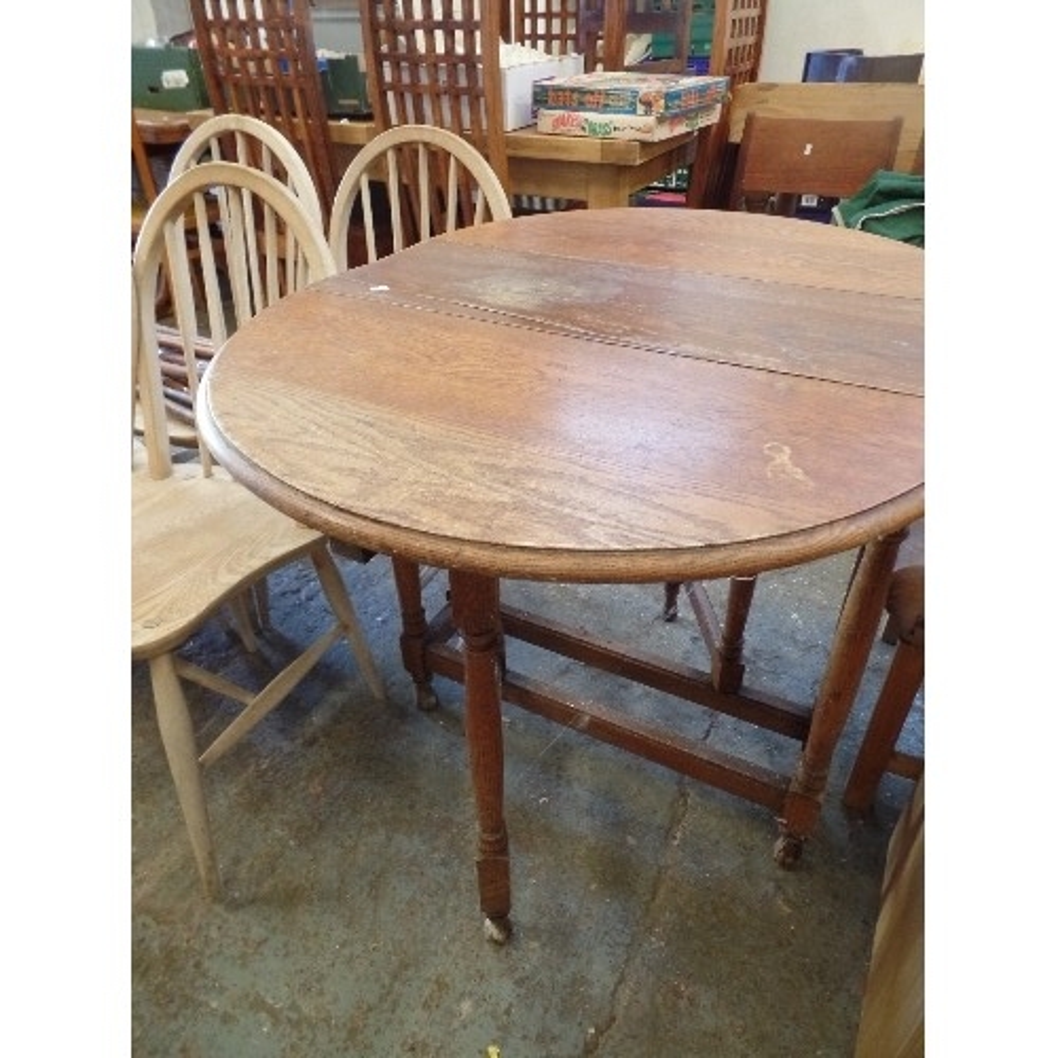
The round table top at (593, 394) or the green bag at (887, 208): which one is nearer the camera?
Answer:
Going with the round table top.
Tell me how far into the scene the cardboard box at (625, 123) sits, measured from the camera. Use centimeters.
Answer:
222.1 centimeters, roughly.
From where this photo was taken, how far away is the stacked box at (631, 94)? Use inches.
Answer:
86.9 inches, roughly.
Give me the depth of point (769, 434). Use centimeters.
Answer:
I'd say 107.0 centimeters.
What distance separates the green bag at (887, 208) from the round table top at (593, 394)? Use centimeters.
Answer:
The distance is about 136.6 centimeters.
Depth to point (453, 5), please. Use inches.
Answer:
It's about 83.1 inches away.
